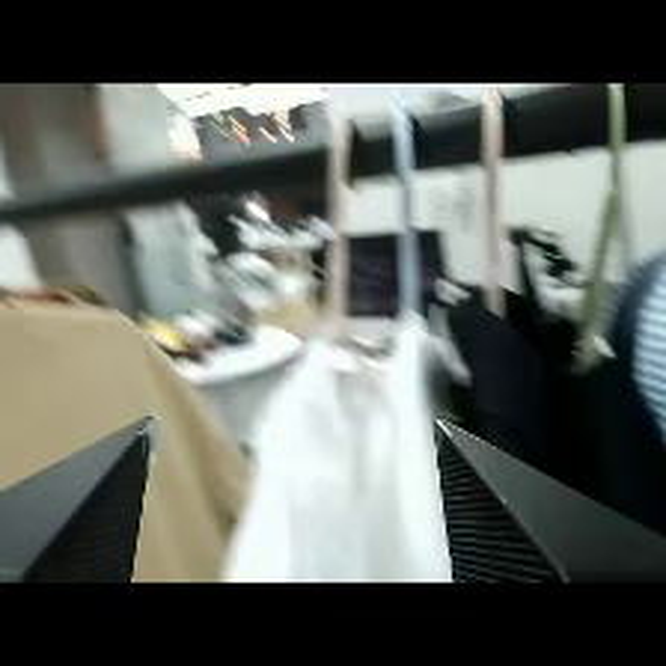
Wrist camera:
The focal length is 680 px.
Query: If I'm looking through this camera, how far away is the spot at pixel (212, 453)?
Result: 72.0 centimeters
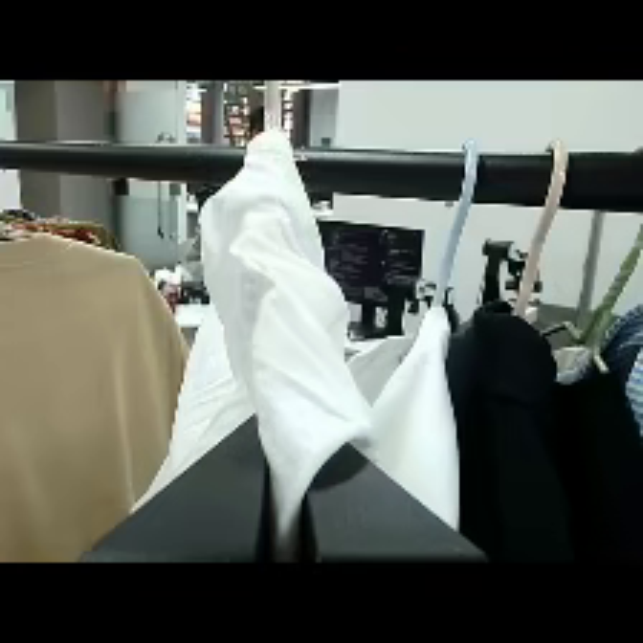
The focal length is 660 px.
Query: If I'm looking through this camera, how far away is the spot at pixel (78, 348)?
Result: 64.5 centimeters
